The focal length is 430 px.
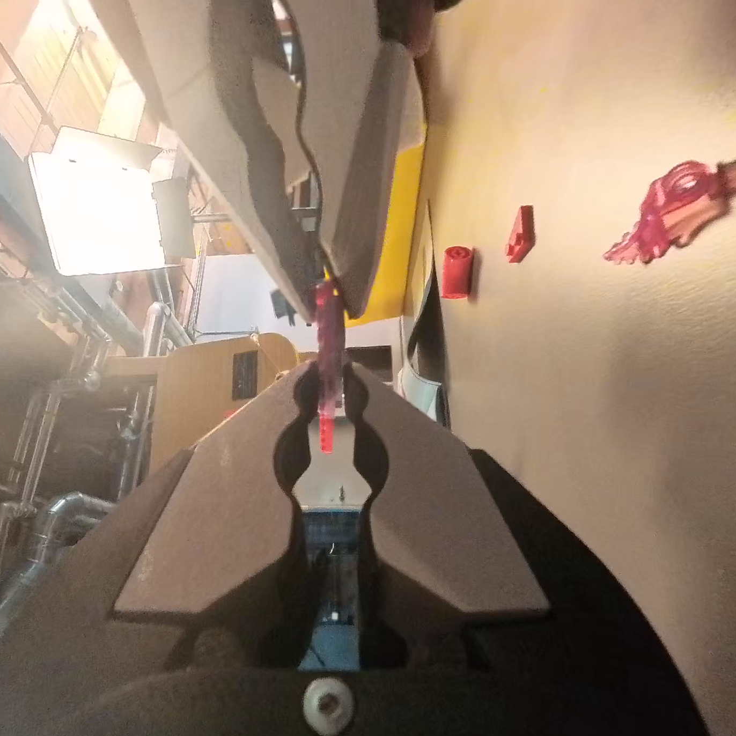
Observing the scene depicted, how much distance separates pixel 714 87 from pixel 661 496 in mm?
80

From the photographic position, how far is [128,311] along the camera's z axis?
12.920ft

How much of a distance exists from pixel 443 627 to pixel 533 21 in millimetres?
206

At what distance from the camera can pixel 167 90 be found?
118 millimetres

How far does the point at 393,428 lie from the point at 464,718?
6.2 centimetres

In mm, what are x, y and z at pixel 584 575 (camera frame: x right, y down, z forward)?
(34, 34, 69)

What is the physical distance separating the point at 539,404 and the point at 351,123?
0.366ft

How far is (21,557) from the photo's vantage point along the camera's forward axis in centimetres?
239.5

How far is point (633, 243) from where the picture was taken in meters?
0.107

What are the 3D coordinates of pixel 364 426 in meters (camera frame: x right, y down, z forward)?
(-0.001, 0.015, 0.103)

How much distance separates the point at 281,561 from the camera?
67 mm

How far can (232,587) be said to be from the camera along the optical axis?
0.203 feet

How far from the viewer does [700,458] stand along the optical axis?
0.291ft

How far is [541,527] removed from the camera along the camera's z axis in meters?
0.078

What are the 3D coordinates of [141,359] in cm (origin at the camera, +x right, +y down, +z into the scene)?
(-176.9, -4.4, 324.1)

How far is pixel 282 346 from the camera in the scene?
0.600m
